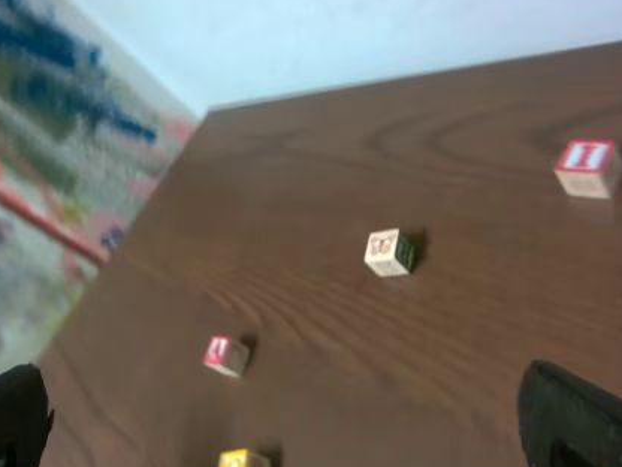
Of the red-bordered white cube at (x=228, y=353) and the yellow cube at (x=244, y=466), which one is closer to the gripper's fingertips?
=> the yellow cube
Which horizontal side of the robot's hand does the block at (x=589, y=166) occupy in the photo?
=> right
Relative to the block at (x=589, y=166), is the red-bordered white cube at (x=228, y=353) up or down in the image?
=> down
